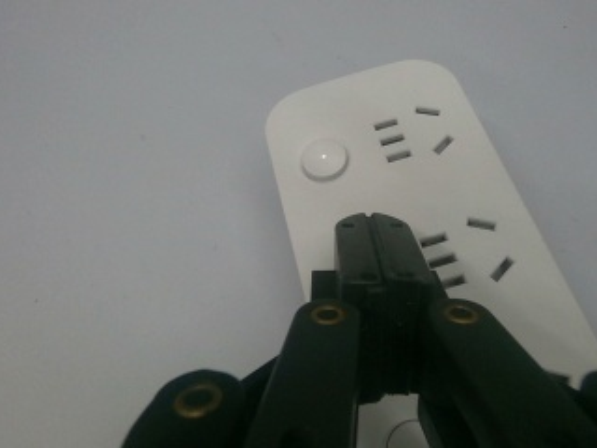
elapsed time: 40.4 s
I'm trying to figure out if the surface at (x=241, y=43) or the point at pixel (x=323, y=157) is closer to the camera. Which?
The point at pixel (x=323, y=157).
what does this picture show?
a dark robot gripper is over a white power strip lying on a plain pale surface.
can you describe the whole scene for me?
a black gripper with brass-coloured rings at its joints reaches up from the bottom of the view, with its fingers closed together. behind it is a white power strip with slotted sockets and a round raised button, resting on a plain greyish surface.
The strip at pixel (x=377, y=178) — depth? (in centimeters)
12.1 centimetres.
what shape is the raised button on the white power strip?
it's round.
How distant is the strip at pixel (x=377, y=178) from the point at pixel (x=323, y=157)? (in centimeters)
1.8 centimetres.
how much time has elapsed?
40.4 seconds
